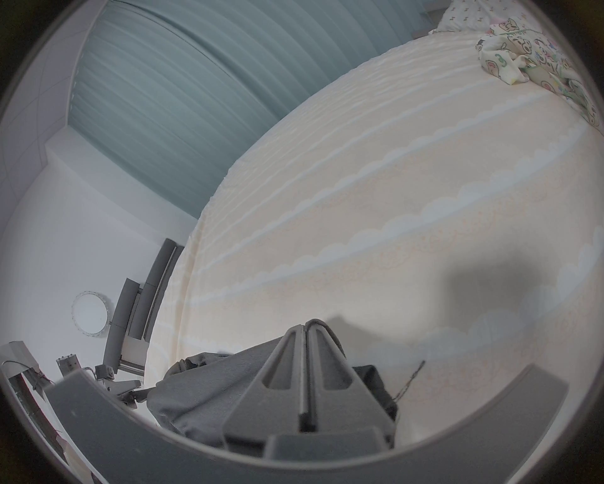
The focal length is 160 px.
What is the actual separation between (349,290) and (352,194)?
0.09 m

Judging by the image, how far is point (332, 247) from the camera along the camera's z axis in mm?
134

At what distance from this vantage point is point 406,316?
0.07 m

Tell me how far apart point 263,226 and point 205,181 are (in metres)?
1.81

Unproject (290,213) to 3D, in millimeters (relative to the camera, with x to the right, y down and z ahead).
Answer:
(-14, -37, 203)

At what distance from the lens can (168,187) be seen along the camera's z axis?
157.6 centimetres

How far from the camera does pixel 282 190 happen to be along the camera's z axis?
256 millimetres

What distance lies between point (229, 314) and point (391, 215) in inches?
8.05

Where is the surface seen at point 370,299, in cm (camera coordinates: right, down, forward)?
(4.3, 3.5, 9.4)

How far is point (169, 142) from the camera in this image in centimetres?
116.7

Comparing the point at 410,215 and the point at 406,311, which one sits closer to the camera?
the point at 406,311

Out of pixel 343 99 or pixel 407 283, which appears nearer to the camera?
pixel 407 283

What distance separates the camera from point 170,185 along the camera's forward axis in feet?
5.12

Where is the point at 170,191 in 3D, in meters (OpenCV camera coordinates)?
(-1.617, -0.629, 1.623)

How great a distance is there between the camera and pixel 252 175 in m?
0.47

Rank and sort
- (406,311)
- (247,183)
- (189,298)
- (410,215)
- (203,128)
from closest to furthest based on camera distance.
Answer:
(406,311) < (410,215) < (189,298) < (247,183) < (203,128)

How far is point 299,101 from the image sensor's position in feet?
3.25

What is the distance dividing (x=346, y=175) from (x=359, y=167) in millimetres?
16

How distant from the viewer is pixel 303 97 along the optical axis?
96.5 centimetres

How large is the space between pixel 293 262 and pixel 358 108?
30.6 cm

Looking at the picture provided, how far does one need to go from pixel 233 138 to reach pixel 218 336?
1558 millimetres

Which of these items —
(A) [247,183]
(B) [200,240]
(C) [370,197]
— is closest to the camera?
(C) [370,197]

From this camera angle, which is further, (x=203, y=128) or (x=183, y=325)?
(x=203, y=128)
